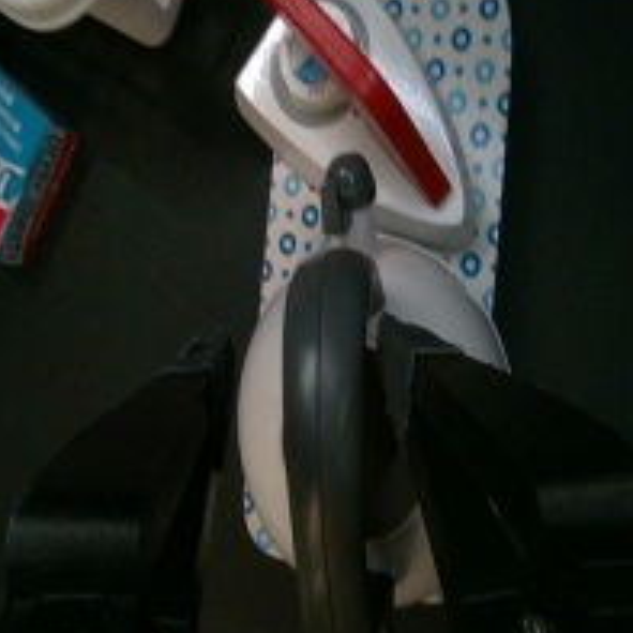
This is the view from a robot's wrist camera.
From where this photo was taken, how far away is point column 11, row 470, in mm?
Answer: 331 mm.
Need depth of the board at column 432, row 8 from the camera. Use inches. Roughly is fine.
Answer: 9 in.
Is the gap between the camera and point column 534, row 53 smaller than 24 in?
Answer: Yes.
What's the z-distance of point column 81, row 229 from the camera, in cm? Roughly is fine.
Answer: 32 cm.
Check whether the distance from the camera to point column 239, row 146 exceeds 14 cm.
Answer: Yes.
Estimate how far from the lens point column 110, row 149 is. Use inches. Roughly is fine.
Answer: 12 in.
